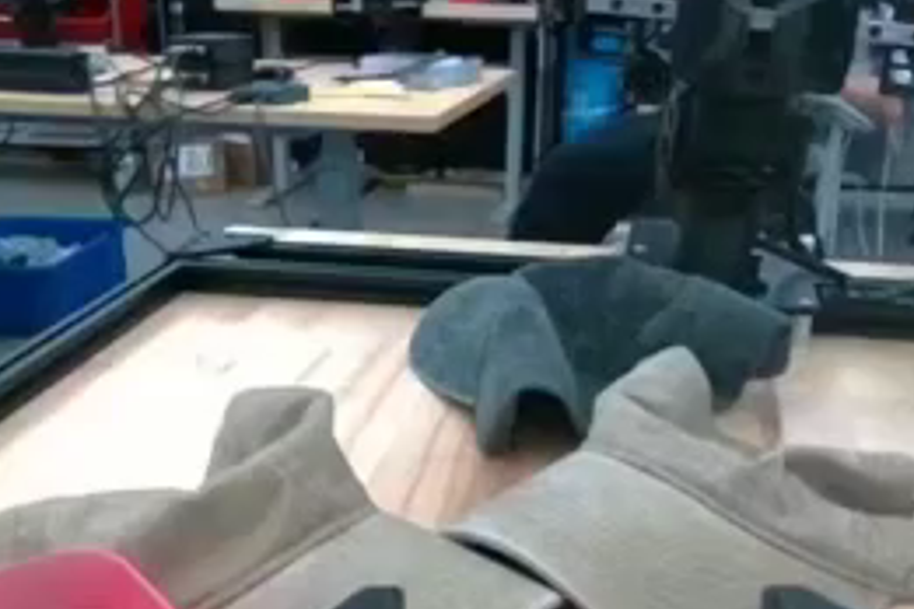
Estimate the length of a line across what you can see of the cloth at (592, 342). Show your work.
True size ≈ 19.1 cm
Edge pixels: (421, 380), (763, 305)
Size in the image = √((763 - 421)² + (380 - 305)²) = 350 px
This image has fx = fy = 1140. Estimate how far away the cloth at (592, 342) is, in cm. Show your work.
Depth = focal length · true size / size in the image = 1140 · 19.1 / 350 = 62.2 cm
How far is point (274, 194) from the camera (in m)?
4.05
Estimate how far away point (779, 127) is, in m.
0.67
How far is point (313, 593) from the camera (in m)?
0.36
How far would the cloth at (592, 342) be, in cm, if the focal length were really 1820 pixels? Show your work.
Depth = focal length · true size / size in the image = 1820 · 19.1 / 350 = 99.3 cm
